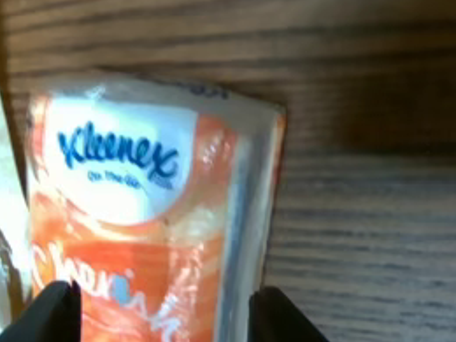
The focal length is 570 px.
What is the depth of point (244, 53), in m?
0.127
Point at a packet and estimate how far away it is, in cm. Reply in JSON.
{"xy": [153, 151], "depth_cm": 11.2}
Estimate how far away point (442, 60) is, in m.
0.109
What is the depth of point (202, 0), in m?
0.129
